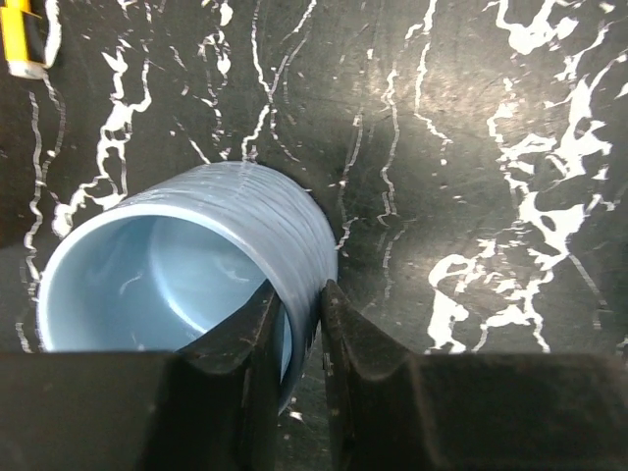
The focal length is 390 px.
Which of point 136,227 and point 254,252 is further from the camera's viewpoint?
point 136,227

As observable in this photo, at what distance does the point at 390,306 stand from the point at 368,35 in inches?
5.11

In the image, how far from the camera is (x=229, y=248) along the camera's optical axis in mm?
183

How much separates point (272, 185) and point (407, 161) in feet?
0.22

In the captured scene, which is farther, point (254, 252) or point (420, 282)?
point (420, 282)

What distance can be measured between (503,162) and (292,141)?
0.10 m

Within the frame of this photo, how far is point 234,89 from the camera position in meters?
0.18

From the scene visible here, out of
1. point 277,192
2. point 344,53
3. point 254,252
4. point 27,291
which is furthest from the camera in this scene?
point 27,291

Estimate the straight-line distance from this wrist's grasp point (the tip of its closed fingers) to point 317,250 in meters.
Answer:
0.02

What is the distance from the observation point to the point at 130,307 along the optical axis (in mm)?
164

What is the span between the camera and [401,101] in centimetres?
17.3

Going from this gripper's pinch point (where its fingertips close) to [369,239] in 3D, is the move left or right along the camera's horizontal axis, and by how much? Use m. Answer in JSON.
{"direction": "right", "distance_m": 0.033}

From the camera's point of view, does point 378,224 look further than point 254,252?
Yes

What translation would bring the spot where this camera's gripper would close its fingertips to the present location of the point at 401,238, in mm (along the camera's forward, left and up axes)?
(41, -49, 19)

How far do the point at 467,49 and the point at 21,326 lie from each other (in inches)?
11.94

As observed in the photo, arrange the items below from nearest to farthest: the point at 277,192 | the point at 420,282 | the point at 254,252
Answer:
the point at 254,252 < the point at 277,192 < the point at 420,282

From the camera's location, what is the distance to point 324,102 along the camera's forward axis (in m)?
0.18

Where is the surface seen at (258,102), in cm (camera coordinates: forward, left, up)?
(18.5, 2.3, 6.5)

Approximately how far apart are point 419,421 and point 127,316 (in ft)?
0.52

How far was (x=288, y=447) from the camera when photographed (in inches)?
9.29

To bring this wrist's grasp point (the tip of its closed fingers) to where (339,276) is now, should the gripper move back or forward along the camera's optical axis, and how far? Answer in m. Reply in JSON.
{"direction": "forward", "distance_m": 0.051}

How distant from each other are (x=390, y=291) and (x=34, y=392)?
0.588ft

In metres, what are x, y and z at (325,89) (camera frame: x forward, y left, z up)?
(0.178, -0.009, 0.069)

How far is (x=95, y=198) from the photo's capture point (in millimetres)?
214

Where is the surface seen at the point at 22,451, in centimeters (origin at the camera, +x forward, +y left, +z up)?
(2.9, 2.2, -1.7)

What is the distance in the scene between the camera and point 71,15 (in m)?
0.19

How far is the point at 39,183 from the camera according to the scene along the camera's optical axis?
0.22 metres
